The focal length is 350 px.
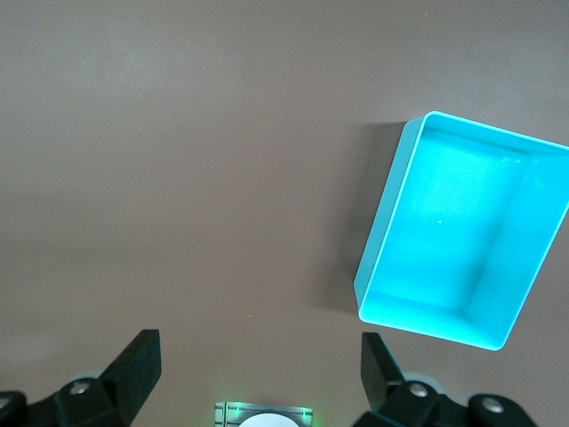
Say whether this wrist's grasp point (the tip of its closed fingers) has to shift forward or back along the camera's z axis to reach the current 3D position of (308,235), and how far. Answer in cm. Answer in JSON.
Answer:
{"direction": "forward", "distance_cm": 43.2}

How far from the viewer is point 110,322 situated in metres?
0.636

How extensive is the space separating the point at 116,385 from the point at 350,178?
502 millimetres

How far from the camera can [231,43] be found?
0.523 meters

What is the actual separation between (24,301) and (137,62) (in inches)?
18.78

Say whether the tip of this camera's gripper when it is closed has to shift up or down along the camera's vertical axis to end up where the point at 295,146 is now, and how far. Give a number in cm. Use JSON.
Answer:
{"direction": "up", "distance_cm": 17.1}

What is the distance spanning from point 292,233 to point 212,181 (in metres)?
0.161

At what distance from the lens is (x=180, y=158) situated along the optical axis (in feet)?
1.852

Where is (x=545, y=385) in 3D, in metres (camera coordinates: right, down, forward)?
(0.507, 0.334, 0.669)

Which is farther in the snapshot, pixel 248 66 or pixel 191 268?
pixel 191 268

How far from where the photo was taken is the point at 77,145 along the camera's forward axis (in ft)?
1.835

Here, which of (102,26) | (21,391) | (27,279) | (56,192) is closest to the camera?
(102,26)

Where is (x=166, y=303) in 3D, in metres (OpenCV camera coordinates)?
(-0.219, 0.163, 0.628)

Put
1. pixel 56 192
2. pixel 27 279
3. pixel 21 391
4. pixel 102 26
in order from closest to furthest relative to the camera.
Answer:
pixel 102 26, pixel 56 192, pixel 27 279, pixel 21 391

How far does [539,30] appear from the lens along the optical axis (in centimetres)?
52.0

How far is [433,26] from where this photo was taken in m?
0.518

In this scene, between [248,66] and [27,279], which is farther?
[27,279]

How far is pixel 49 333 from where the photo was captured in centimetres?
64.2

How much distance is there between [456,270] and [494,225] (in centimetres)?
10.1

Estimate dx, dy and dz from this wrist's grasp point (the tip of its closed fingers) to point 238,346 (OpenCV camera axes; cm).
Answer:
(-8.0, 18.9, 48.5)

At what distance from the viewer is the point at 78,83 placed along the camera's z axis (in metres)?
0.536

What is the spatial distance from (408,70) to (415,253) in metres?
0.304

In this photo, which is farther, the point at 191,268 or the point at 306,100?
the point at 191,268

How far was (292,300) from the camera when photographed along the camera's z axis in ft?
2.053

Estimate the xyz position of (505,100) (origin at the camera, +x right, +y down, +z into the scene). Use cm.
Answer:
(34.9, -18.2, 54.4)

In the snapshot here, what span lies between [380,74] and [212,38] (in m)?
0.263

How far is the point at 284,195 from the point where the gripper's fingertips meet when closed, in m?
0.426
